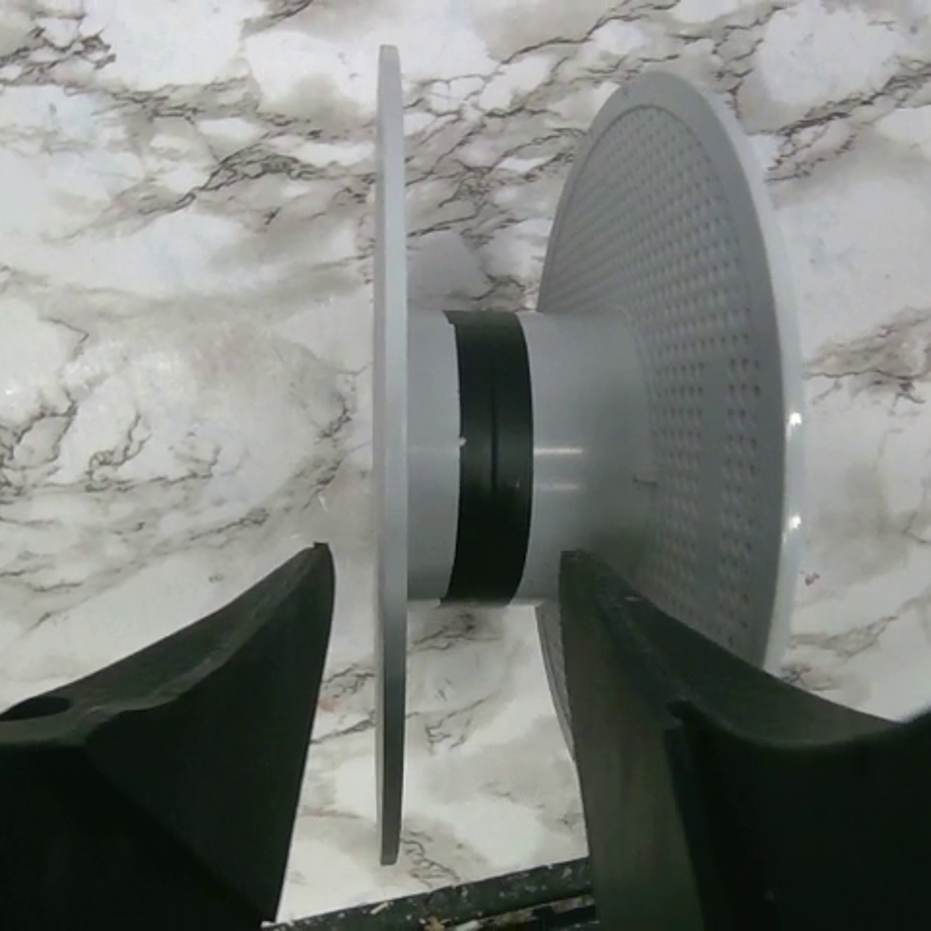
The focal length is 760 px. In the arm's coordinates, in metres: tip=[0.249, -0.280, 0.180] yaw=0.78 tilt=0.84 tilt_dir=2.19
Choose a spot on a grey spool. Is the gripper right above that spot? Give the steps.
Grey spool: pixel (654, 388)
Going straight down, the gripper lands at: (435, 550)
Offset right in the picture ≈ 0.049 m
Offset up in the picture ≈ 0.036 m
Picture right, in the arm's axes = (cos(yaw), sin(yaw)) = (cos(0.78), sin(0.78)) = (0.711, 0.703)
Picture up, in the arm's axes = (-sin(yaw), cos(yaw)) = (-0.703, 0.711)
Move = offset right × picture right + offset up × picture up = 0.049 × (0.711, 0.703) + 0.036 × (-0.703, 0.711) = (0.010, 0.060) m
Target = tip + move = (0.249, -0.280) + (0.010, 0.060) = (0.259, -0.220) m
Length of the move = √(0.010² + 0.060²) = 0.061 m
Lined up (within 0.02 m)? 0.061 ≥ 0.02, so no
